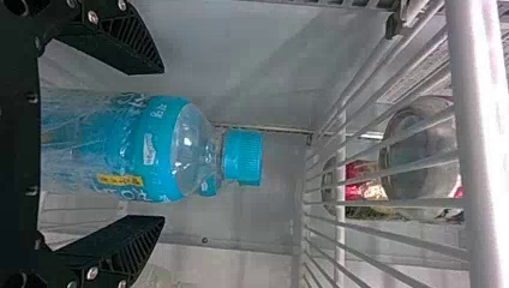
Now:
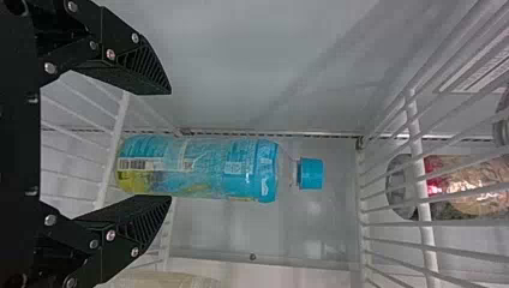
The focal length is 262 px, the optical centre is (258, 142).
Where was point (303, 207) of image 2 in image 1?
[254, 195]
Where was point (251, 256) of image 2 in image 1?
[203, 239]
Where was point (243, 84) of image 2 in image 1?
[191, 83]
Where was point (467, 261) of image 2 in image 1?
[393, 247]
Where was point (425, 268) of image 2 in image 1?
[334, 260]
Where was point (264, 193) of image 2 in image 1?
[204, 189]
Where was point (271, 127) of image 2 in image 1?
[227, 120]
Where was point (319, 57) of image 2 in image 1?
[258, 66]
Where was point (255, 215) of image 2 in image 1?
[209, 202]
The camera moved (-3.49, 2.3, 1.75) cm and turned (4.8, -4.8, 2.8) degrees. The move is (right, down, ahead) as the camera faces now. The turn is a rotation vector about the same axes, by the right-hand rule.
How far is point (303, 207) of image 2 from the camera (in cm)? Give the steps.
Same point in image 1: (254, 195)
Lens distortion: small
Corrected for the turn = (254, 195) rotated by (-4.8, 4.8, -2.8) degrees = (279, 218)
Parallax in x = 279 − 303 = -24 px
Pixels from centre = 279 − 258 = 21 px
Depth = (focal length × move right − pixels from centre × move ahead) / parallax = (262 × (-3.49) − 21 × 1.75) / (-24) = (-914.38 − 36.75) / (-24) = -951.13 / (-24) = 39.6 cm
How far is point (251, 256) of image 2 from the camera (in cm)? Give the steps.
Same point in image 1: (203, 239)
Lens distortion: small
Corrected for the turn = (203, 239) rotated by (-4.8, 4.8, -2.8) degrees = (229, 265)
Parallax in x = 229 − 251 = -22 px
Pixels from centre = 229 − 258 = -29 px
Depth = (focal length × move right − pixels from centre × move ahead) / parallax = (262 × (-3.49) − (-29) × 1.75) / (-22) = (-914.38 − (-50.75)) / (-22) = -863.63 / (-22) = 39.3 cm
